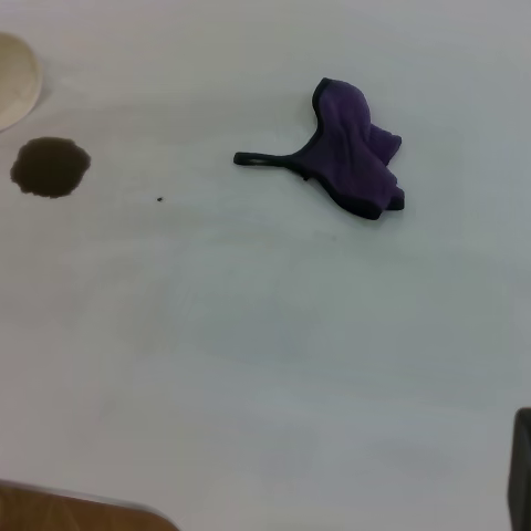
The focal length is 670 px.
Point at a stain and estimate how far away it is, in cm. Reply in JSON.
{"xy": [50, 165], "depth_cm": 58.8}
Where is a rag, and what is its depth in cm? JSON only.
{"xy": [354, 163], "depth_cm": 58.5}
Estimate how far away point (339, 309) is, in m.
0.53
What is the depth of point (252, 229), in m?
0.56
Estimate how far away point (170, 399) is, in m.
0.48
